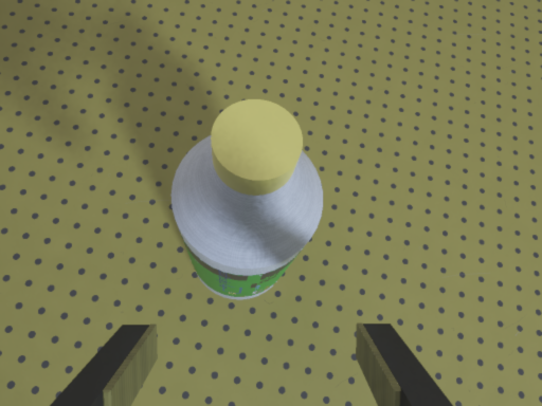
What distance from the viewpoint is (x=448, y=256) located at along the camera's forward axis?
293 mm

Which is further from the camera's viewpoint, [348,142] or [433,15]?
[433,15]

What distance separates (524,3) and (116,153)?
0.422m

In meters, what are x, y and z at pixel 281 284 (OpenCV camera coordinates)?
(0.007, 0.057, 0.272)

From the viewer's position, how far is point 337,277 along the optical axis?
0.278 metres

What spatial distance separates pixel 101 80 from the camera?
1.024ft

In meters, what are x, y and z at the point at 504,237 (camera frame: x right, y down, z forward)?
(0.181, 0.027, 0.304)

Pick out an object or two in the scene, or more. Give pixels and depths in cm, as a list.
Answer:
- bottle (251, 217): 14.5 cm

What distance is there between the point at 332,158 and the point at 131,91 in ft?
0.555

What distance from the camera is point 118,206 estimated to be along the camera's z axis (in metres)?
0.278

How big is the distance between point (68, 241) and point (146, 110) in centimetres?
11.5

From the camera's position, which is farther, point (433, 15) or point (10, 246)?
point (433, 15)

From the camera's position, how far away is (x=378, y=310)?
273 millimetres

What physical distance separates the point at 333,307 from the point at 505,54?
0.296 m

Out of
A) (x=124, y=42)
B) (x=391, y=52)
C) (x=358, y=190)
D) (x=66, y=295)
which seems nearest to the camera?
(x=66, y=295)

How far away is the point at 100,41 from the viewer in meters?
0.325

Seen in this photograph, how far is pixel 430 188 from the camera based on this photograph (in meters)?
0.311

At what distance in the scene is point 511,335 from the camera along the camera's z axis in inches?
10.92
